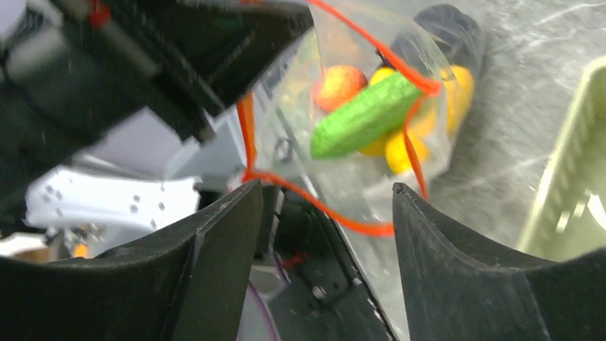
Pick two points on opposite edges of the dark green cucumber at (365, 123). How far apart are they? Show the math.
Physical span ≈ 4.2 cm
Edges: (352, 99), (375, 139)
Span in pixels = √((375 - 352)² + (139 - 99)²) = 46 px
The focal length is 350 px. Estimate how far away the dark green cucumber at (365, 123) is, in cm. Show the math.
Depth = focal length × physical span / span in pixels = 350 × 4.2 / 46 = 32.0 cm
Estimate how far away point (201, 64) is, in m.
0.185
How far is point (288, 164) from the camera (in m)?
0.491
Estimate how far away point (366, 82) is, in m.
0.405
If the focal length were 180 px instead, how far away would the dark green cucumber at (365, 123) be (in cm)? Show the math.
Depth = focal length × physical span / span in pixels = 180 × 4.2 / 46 = 16.4 cm
